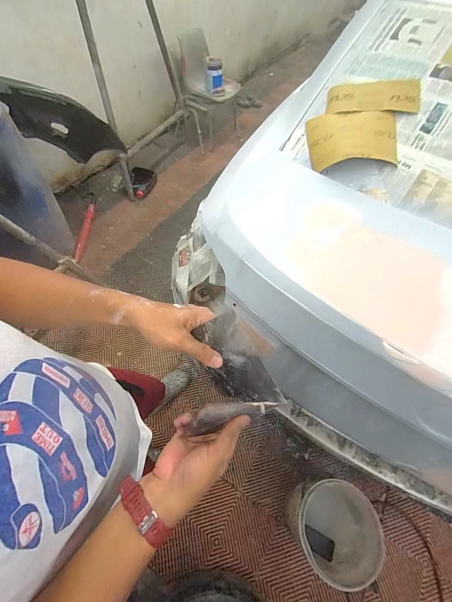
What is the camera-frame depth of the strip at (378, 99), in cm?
69.1
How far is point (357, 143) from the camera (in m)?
0.63
